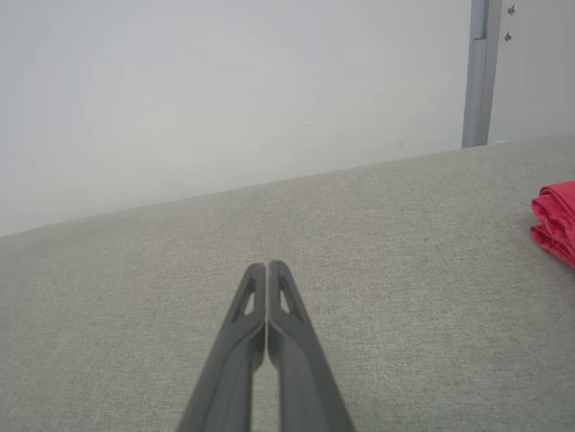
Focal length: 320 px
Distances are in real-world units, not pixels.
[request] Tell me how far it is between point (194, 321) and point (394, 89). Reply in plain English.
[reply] approx 0.505 metres
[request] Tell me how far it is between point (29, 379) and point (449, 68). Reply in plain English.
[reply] approx 0.686 metres
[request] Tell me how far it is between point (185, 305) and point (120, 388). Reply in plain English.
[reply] approx 0.076 metres
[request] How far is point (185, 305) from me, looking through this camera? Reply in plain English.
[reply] Approximately 0.269 metres.
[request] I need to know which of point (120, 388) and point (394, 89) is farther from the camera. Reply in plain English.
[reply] It's point (394, 89).
